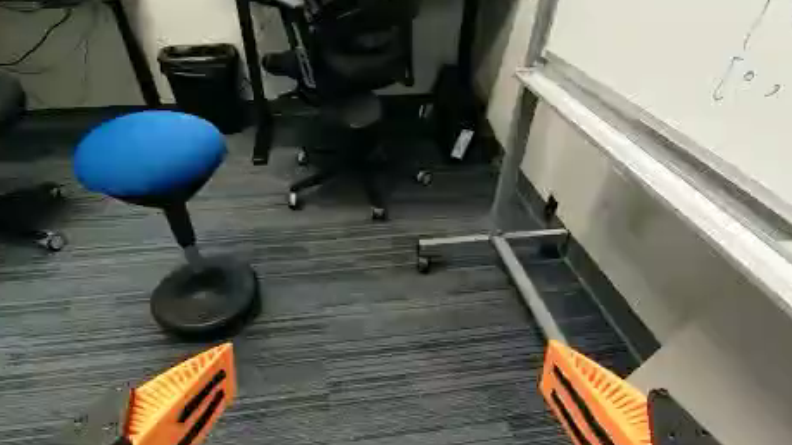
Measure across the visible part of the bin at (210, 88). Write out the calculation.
True size ~ 34.2 cm
Endpoints: (173, 93), (242, 85)
Size in pixels = sqrt((242 - 173)**2 + (93 - 85)**2) = 69 px
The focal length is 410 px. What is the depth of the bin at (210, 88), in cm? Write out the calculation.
Distance = focal length * true size / size in pixels = 410 * 34.2 / 69 = 203.2 cm
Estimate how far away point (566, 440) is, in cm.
101.4
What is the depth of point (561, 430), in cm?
103.3
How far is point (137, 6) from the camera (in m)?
2.007
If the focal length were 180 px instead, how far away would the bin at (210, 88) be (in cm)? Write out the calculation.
Distance = focal length * true size / size in pixels = 180 * 34.2 / 69 = 89.2 cm
